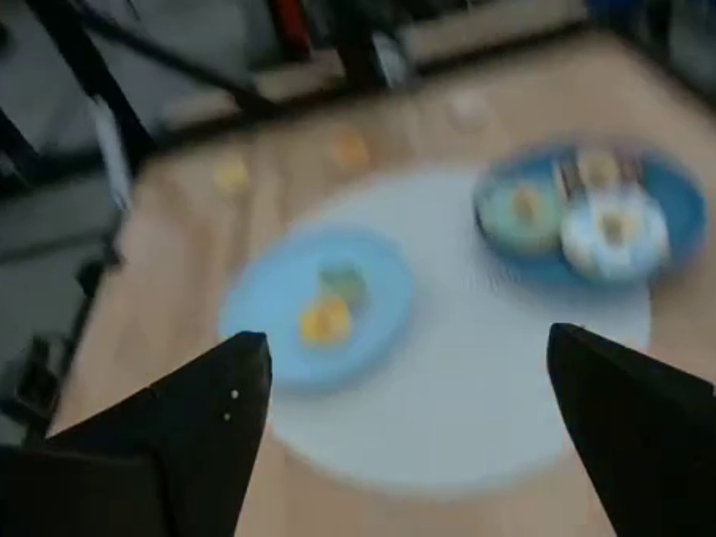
Q1. If you faced the camera, which of your ears, right or left, would be farther from the tiny green donut at (x=520, y=203)?
A1. Right

Q2. After a horizontal flip of the picture, would the tiny yellow donut at (x=323, y=323) sit further to the left or right than the tiny green donut at (x=520, y=203)?
A2. Right

Q3. If you swept your eyes down from the top edge of the picture, which of the tiny yellow donut at (x=323, y=323) or the tiny green donut at (x=520, y=203) would you come to first?
A3. The tiny green donut

